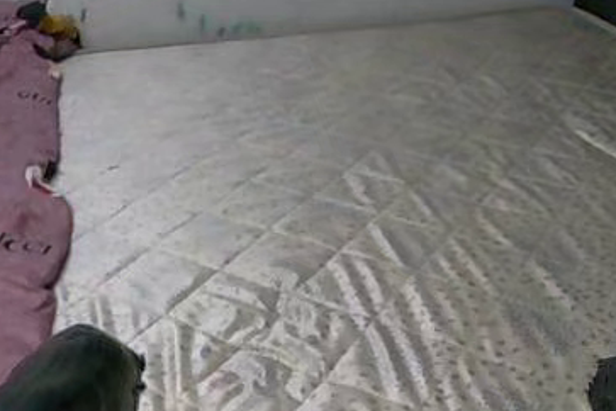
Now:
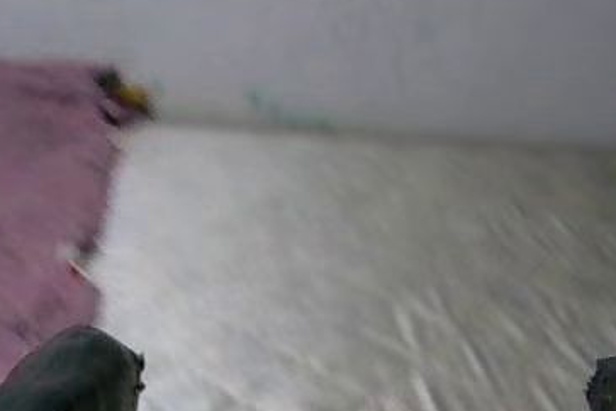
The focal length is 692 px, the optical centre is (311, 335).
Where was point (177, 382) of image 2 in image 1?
[156, 265]
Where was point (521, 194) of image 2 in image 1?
[451, 60]
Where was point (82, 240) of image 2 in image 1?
[42, 162]
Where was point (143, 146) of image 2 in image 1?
[80, 73]
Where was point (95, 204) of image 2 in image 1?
[48, 131]
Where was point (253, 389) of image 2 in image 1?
[226, 258]
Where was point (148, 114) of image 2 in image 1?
[79, 43]
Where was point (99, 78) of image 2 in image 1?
[26, 15]
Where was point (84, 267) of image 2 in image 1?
[49, 184]
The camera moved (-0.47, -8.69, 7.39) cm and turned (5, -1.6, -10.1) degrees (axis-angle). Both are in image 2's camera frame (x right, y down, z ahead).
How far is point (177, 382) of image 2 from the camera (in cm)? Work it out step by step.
Match in image 1: (156, 265)
Lens distortion: small
Corrected for the turn = (156, 265) rotated by (-5, 1.6, 10.1) degrees = (186, 301)
Disparity in y = 301 - 382 = -81 px
Pixels from centre = 301 - 335 = -34 px
Depth = (focal length × move down - pixels from centre × move ahead) / disparity = (692 × (-8.69) - (-34) × 7.39) / (-81) = (-6013.48 - (-251.26)) / (-81) = -5762.22 / (-81) = 71.1 cm
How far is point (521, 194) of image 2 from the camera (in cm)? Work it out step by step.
Match in image 1: (451, 60)
Lens distortion: small
Corrected for the turn = (451, 60) rotated by (-5, 1.6, 10.1) degrees = (507, 155)
Disparity in y = 155 - 194 = -39 px
Pixels from centre = 155 - 335 = -180 px
Depth = (focal length × move down - pixels from centre × move ahead) / disparity = (692 × (-8.69) - (-180) × 7.39) / (-39) = (-6013.48 - (-1330.2)) / (-39) = -4683.28 / (-39) = 120.1 cm
